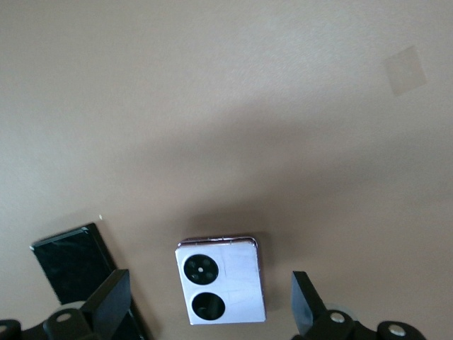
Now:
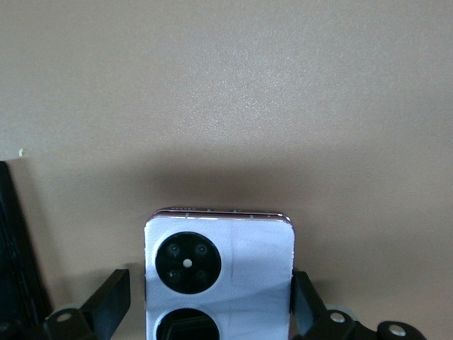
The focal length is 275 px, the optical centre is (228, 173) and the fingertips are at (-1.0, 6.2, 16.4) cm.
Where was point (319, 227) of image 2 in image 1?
[274, 241]
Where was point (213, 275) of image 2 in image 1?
[215, 274]
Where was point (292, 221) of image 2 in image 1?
[258, 240]
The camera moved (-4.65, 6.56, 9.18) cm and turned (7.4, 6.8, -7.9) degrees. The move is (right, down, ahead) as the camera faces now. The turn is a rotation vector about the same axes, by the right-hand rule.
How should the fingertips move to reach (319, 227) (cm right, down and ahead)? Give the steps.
In image 1: (274, 241)
Lens distortion: small
With the camera's turn undone = (274, 241) rotated by (-7.4, -6.8, 7.9) degrees = (230, 283)
Disparity in x = 230 − 319 = -89 px
Pixels from centre = 230 − 228 = 2 px
Depth = (focal length × move right − pixels from centre × move ahead) / disparity = (275 × (-4.65) − 2 × 9.18) / (-89) = (-1278.75 − 18.36) / (-89) = -1297.11 / (-89) = 14.6 cm
Right of the camera = (x − centre x) × depth / focal length = (319 − 228) × 14.6 / 275 = 4.8 cm
Down from the camera = (y − centre y) × depth / focal length = (227 − 173) × 14.6 / 275 = 2.9 cm
Offset = (right, down, depth) − fingertips = (4.8, 2.9, 14.6) − (-1.0, 6.2, 16.4) = (5.8, -3.3, -1.8) cm
Is that point where the fingertips would close? no
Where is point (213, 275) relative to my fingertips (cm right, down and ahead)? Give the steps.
In image 1: (215, 274)
Lens distortion: small
With the camera's turn undone = (215, 274) rotated by (-7.4, -6.8, 7.9) degrees = (163, 313)
Disparity in x = 163 − 213 = -50 px
Pixels from centre = 163 − 228 = -65 px
Depth = (focal length × move right − pixels from centre × move ahead) / disparity = (275 × (-4.65) − (-65) × 9.18) / (-50) = (-1278.75 − (-596.7)) / (-50) = -682.05 / (-50) = 13.6 cm
Right of the camera = (x − centre x) × depth / focal length = (213 − 228) × 13.6 / 275 = -0.7 cm
Down from the camera = (y − centre y) × depth / focal length = (275 − 173) × 13.6 / 275 = 5.0 cm
Offset = (right, down, depth) − fingertips = (-0.7, 5.0, 13.6) − (-1.0, 6.2, 16.4) = (0.3, -1.2, -2.8) cm
Is that point where the fingertips would close? maybe
